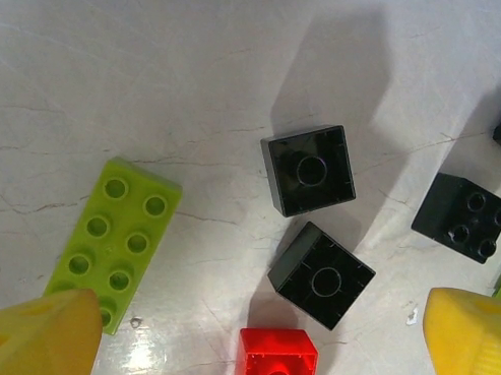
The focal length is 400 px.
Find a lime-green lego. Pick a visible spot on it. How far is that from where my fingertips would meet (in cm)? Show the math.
Where the fingertips would meet: at (261, 310), depth: about 9.3 cm
Lime-green lego: at (132, 204), depth: about 15.4 cm
Ahead = object depth - fingertip depth = 15.4 - 9.3 = 6.1 cm
Right of the fingertips: about -4.9 cm
Down from the fingertips: about -1.8 cm
Distance = sqrt(ahead^2 + right^2 + down^2) = sqrt(6.1^2 + (-4.9)^2 + (-1.8)^2) = 8.0 cm
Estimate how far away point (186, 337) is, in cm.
18.2
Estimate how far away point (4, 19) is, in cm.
15.6
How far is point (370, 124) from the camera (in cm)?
18.8
